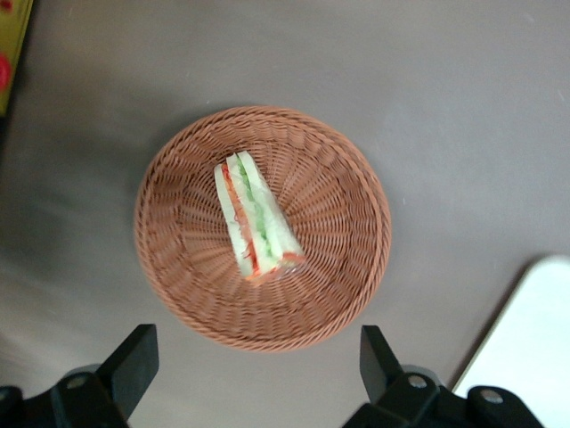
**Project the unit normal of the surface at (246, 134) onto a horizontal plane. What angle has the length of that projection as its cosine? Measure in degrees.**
29

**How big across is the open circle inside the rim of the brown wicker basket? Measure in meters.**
0.27

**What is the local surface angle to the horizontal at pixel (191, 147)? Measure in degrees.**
62

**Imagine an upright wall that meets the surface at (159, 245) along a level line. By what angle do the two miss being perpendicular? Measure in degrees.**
55

